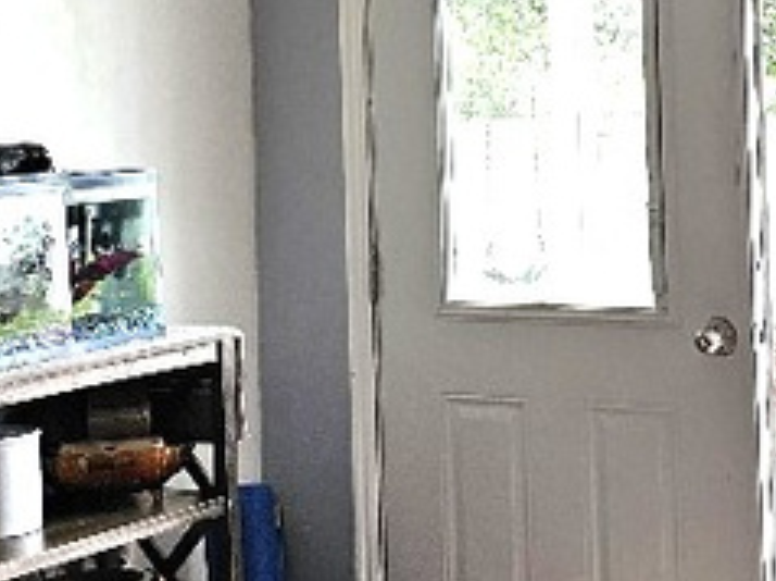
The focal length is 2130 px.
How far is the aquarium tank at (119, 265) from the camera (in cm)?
406.6
